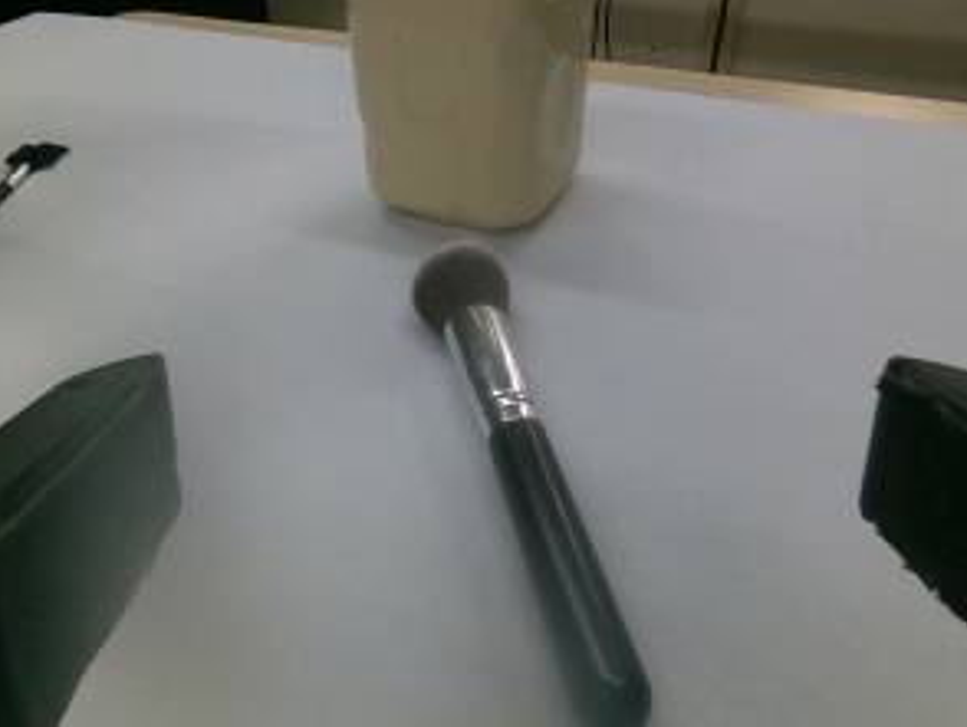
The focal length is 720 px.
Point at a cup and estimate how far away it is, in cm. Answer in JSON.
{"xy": [471, 8], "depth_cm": 24.3}
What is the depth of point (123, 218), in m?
0.33
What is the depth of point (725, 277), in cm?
27.2
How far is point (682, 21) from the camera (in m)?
1.40
